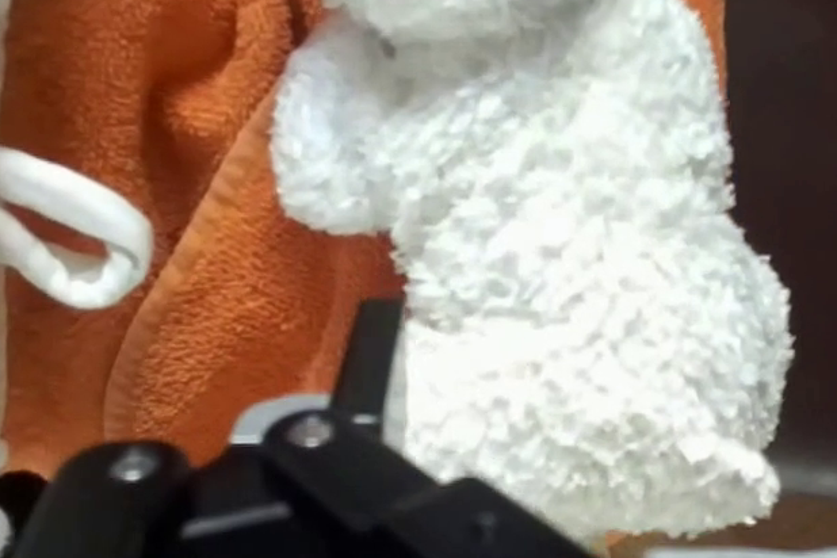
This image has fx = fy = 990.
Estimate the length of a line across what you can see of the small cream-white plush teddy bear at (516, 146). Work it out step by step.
True size ~ 9.1 cm
Edges: (293, 216), (718, 84)
Size in pixels = sqrt((718 - 293)**2 + (216 - 84)**2) = 445 px
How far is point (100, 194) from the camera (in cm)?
18.8
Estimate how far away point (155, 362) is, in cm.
24.1
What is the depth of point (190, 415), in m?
0.246
